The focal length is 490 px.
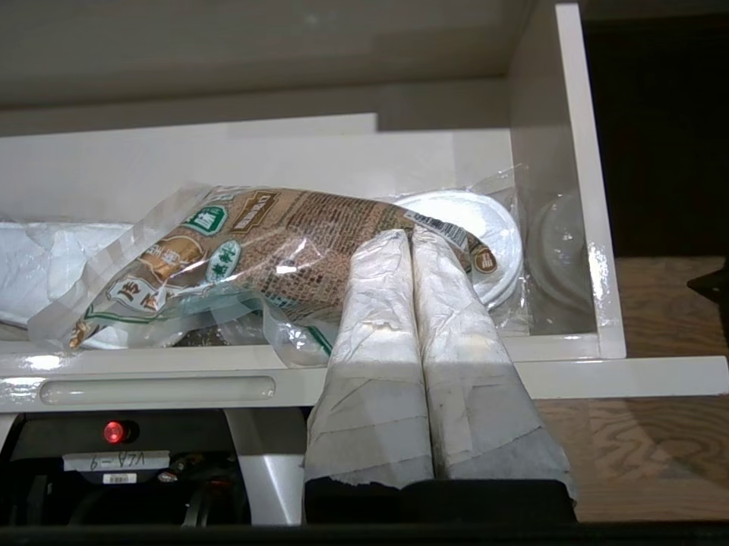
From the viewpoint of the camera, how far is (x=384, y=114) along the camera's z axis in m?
0.496

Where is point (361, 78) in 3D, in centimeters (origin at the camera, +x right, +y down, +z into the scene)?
(-0.4, -19.5, 49.0)

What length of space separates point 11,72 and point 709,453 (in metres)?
1.063

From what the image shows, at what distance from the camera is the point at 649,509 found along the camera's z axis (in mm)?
769

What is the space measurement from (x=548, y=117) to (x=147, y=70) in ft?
1.197

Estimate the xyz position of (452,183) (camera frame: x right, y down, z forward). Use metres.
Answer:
(0.085, -0.087, 0.478)

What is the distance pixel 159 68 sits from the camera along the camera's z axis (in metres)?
0.461

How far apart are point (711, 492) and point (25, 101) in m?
1.083

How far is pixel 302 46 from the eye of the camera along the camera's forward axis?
0.436 m

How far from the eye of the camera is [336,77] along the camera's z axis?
1.603ft

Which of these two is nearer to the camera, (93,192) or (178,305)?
(178,305)

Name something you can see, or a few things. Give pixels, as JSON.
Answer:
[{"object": "slim notch", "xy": [155, 390]}]

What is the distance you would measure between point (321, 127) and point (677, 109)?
0.766 meters

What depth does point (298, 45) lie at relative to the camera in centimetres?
43.3

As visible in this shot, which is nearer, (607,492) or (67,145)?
(67,145)

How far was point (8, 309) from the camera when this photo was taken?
1.413ft

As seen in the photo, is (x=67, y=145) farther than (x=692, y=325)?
No

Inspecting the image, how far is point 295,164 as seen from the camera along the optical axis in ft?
1.609
